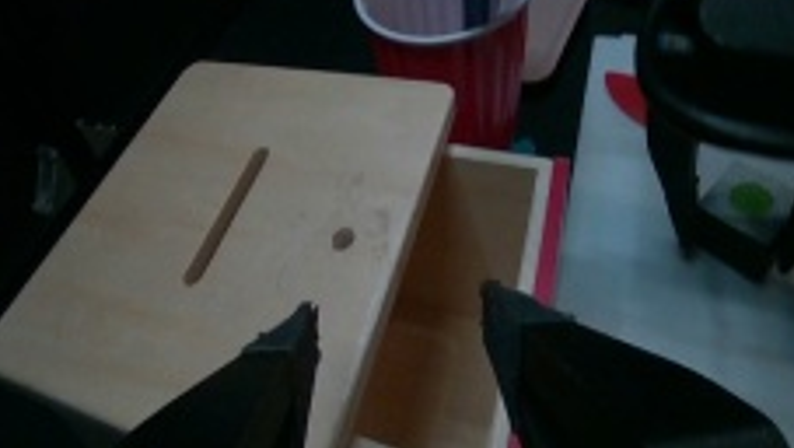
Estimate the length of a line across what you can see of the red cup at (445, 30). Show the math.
Actual size: about 7.9 cm
Endpoints: (357, 17), (523, 42)
Size in the image = sqrt((523 - 357)^2 + (42 - 17)^2) = 168 px
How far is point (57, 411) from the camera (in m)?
0.180
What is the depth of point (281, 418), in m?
0.109
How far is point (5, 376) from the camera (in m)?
0.180
